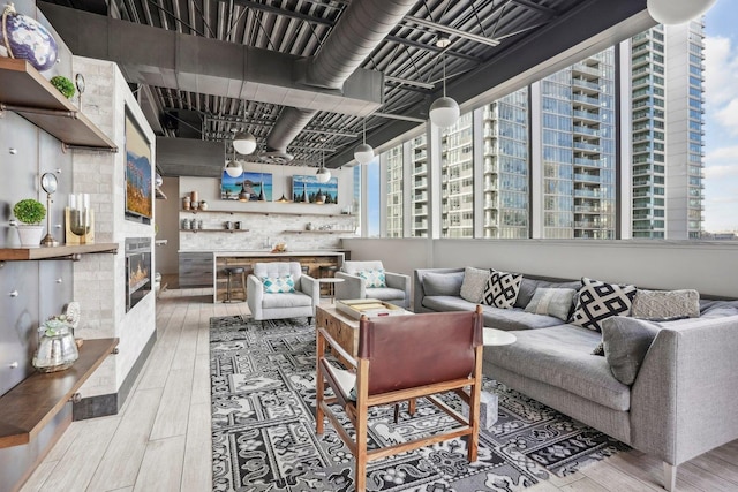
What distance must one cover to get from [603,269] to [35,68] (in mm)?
4379

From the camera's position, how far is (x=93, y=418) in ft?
8.10

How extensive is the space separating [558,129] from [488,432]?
3.88 m

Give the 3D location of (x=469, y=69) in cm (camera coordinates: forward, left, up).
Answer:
(510, -139, 243)

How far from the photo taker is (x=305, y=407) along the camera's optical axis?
2652mm

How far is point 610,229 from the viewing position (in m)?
3.89

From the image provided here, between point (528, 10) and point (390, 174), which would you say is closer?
point (528, 10)

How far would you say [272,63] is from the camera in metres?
4.01

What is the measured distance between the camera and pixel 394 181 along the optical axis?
8.27 meters

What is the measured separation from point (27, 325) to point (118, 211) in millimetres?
1042

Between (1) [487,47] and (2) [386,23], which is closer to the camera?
(2) [386,23]

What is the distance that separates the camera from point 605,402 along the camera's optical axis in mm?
2031

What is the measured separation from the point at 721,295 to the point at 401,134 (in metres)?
5.26

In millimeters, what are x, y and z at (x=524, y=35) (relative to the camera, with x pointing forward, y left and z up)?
(4250, -1783, 2426)

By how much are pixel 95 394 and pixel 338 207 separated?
303 inches

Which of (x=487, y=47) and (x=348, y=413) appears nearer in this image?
(x=348, y=413)

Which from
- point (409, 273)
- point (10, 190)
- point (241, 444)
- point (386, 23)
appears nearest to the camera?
point (10, 190)

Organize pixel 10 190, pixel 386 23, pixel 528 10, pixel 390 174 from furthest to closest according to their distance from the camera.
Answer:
pixel 390 174
pixel 528 10
pixel 386 23
pixel 10 190

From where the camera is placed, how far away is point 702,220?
3139 mm

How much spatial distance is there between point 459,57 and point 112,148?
13.3 ft

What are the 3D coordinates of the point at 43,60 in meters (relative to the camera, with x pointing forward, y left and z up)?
(1.52, 1.34, 0.76)

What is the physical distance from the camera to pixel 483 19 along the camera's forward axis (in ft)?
13.0

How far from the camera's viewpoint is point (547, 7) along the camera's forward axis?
375cm
